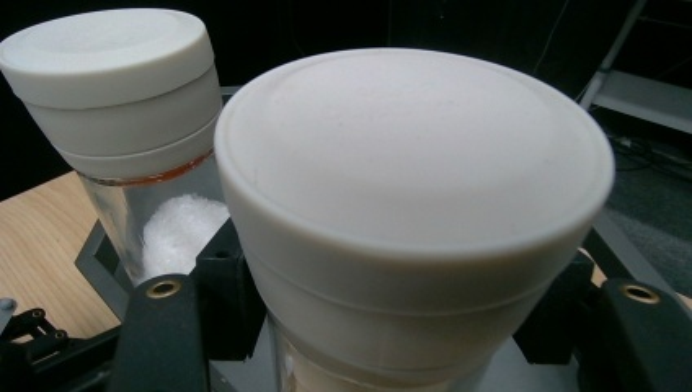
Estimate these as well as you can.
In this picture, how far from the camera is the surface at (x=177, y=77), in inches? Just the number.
4.0
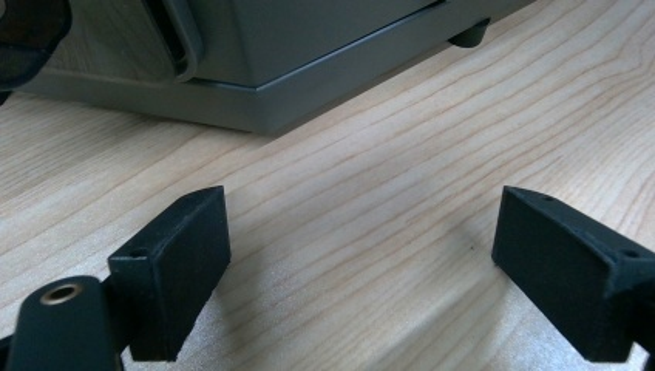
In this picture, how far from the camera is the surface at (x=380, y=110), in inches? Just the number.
6.6
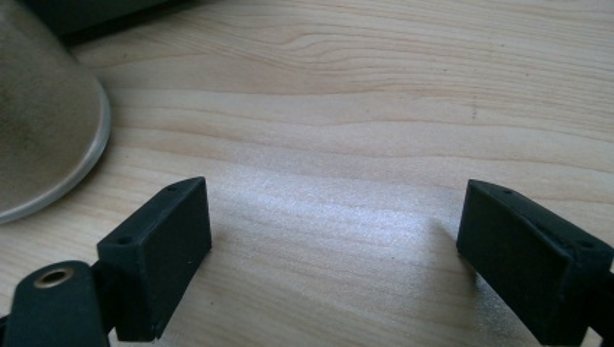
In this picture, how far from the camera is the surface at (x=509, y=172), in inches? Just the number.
5.6
